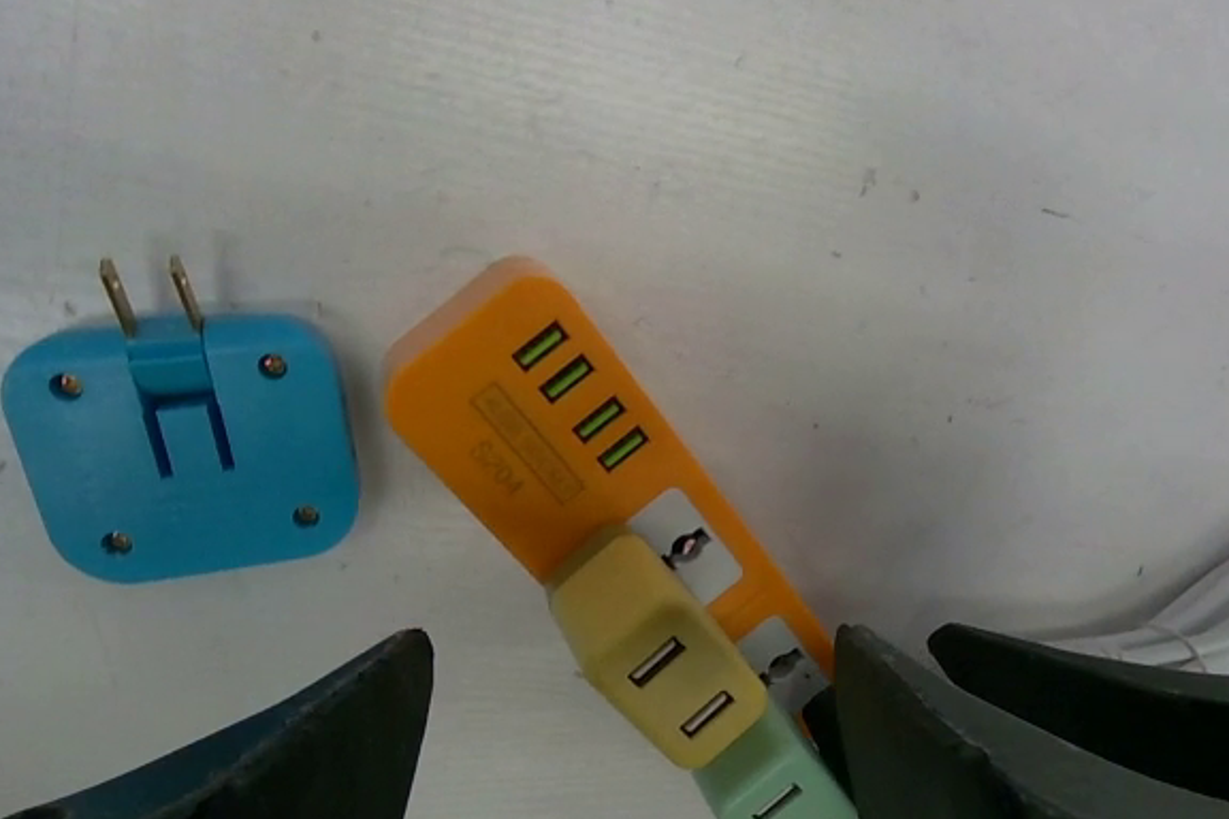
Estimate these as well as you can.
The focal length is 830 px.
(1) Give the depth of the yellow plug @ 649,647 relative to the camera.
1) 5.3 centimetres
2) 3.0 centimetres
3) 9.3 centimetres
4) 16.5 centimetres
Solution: 4) 16.5 centimetres
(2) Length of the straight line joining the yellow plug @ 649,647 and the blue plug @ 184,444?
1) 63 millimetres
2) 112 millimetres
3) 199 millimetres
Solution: 2) 112 millimetres
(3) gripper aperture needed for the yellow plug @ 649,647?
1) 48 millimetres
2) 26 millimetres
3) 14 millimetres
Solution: 2) 26 millimetres
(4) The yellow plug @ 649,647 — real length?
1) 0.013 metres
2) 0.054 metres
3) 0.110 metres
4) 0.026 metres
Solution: 2) 0.054 metres
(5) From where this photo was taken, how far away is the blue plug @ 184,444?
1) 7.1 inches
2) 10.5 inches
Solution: 1) 7.1 inches
